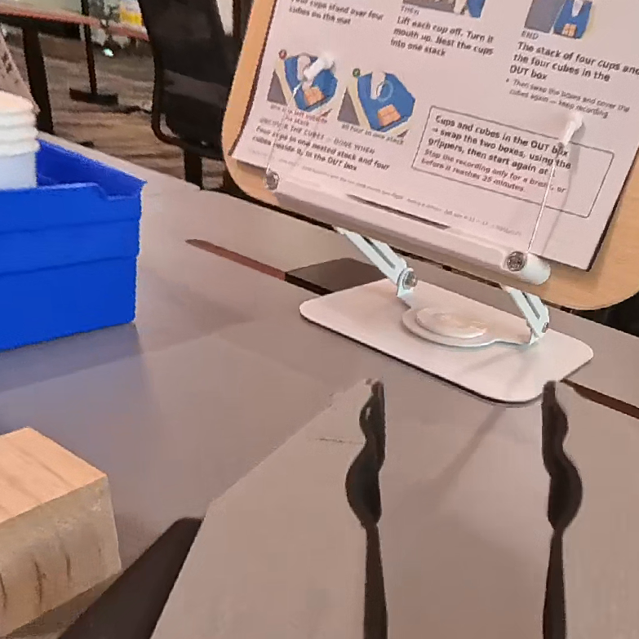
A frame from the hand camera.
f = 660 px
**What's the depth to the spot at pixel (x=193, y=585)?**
Approximately 8.3 cm.

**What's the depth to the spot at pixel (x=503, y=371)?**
Approximately 50.1 cm.

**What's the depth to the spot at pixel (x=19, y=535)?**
Approximately 25.5 cm.

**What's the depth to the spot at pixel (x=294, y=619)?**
Approximately 7.5 cm.

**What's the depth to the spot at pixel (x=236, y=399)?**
Approximately 44.2 cm.

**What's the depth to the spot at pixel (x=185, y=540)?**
Approximately 9.2 cm.

